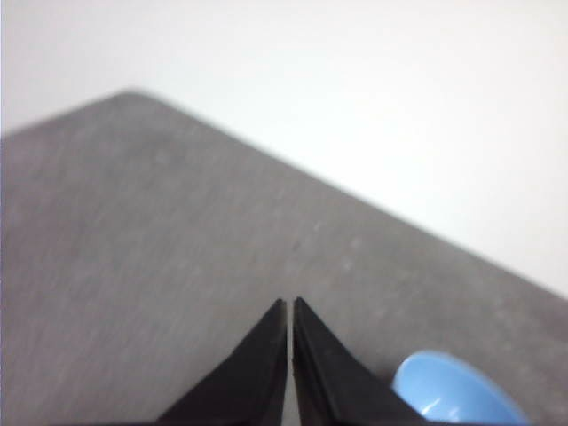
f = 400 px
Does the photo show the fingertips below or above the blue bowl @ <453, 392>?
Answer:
above
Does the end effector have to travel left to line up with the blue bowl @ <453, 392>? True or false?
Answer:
false
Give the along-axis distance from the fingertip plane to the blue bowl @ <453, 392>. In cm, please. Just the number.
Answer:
17.3
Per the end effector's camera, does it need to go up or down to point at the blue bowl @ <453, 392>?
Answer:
down
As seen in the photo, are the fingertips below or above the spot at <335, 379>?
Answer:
above
